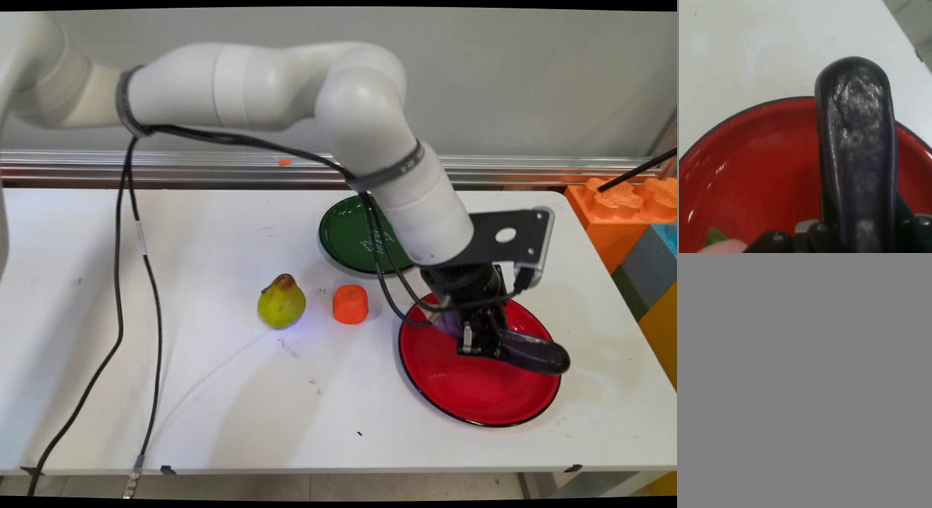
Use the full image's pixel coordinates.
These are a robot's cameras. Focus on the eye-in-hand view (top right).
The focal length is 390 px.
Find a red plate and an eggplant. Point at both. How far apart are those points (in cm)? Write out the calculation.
Red plate: at (749, 180), depth ≈ 33.3 cm
Eggplant: at (859, 154), depth ≈ 16.4 cm
Gap in the image plane ≈ 6.7 cm
Depth gap = 33.3 - 16.4 = 16.9 cm
Distance = √(gap in the image plane² + depth gap²) = √(6.7² + 16.9²) = 18.2 cm
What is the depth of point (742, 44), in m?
0.377
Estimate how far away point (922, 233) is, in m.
0.130
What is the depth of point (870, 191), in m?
0.160
